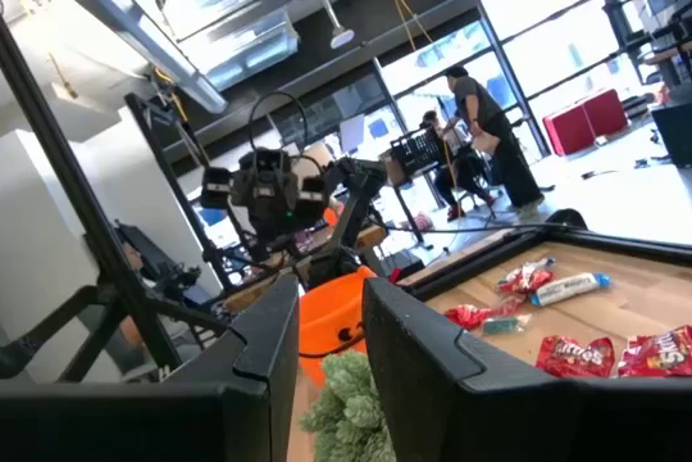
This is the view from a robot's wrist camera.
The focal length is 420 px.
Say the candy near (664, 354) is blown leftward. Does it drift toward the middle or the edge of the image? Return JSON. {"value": "the middle"}
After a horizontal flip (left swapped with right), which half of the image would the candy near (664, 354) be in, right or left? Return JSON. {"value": "left"}
